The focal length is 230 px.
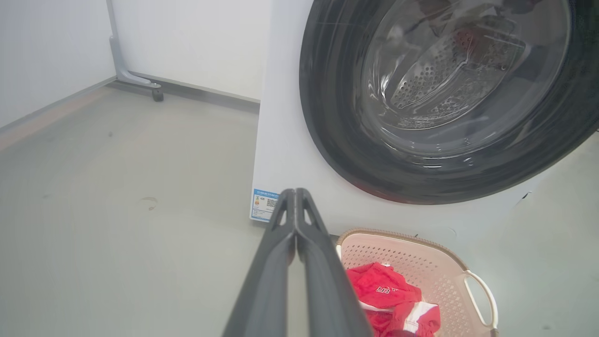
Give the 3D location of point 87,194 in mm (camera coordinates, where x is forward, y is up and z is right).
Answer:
(617, -39, -588)

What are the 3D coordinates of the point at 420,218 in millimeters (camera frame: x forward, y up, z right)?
(554, -95, 297)

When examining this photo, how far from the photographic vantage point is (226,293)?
49.0cm

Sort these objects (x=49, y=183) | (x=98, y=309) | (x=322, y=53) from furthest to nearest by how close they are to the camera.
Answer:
(x=49, y=183)
(x=98, y=309)
(x=322, y=53)

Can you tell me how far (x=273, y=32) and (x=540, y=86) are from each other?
1.331 feet

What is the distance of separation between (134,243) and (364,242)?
54.2cm

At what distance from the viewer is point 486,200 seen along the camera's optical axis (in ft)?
1.630

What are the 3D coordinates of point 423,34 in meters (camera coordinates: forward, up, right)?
(0.333, 0.218, 0.186)

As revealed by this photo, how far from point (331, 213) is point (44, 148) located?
95.7 cm

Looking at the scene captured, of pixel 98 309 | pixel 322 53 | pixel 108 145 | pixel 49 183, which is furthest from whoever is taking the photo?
pixel 108 145

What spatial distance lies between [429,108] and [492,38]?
127 millimetres

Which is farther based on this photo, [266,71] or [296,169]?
[296,169]

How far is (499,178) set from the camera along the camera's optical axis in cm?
38.1

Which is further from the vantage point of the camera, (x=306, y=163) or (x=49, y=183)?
(x=49, y=183)

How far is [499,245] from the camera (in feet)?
2.574

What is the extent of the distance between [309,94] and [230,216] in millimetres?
433

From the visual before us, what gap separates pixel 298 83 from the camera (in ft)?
1.244

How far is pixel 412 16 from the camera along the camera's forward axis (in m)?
0.314

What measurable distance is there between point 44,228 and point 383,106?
2.634 ft

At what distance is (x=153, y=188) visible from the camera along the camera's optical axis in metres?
0.680

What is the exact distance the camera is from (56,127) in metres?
0.813

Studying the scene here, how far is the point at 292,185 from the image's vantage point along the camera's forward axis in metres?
0.517

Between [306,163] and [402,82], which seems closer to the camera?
[402,82]
